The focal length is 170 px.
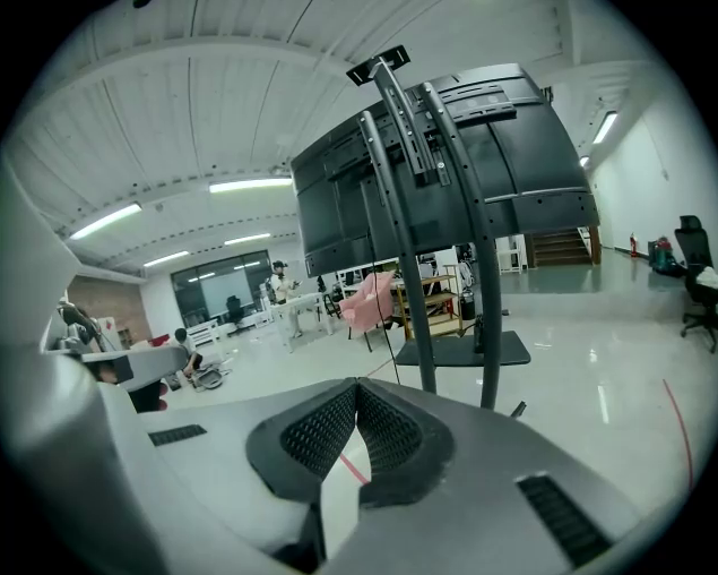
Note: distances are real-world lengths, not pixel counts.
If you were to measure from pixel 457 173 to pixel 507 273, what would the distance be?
3.600m

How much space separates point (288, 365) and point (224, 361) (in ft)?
5.225

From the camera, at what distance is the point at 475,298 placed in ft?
6.915

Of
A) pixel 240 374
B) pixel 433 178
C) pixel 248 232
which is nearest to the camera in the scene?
pixel 433 178

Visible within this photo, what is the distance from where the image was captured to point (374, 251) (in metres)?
0.598

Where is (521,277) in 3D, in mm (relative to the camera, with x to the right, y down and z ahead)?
(2774, -194, 2240)

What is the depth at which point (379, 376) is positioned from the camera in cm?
146.8

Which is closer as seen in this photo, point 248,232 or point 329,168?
point 329,168

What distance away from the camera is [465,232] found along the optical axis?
0.429 meters

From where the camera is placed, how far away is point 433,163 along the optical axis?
39.5 centimetres

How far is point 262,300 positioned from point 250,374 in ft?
11.340

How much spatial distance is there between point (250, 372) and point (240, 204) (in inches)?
123.11

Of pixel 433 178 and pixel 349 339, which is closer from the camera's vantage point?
pixel 433 178

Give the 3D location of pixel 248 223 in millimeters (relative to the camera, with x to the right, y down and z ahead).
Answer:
(-2806, -1636, 3793)

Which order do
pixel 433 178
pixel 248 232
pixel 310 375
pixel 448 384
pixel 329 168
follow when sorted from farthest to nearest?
pixel 248 232, pixel 310 375, pixel 448 384, pixel 329 168, pixel 433 178

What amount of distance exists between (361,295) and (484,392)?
2094mm

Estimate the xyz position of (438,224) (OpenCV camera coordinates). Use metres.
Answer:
(0.233, -0.188, 0.464)

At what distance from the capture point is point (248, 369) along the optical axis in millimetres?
2124

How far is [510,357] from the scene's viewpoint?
0.402 m

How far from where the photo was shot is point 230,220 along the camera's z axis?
330.7cm

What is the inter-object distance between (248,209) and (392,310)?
3671mm

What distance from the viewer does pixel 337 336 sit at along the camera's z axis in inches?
107.32

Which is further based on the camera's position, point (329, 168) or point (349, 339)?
point (349, 339)
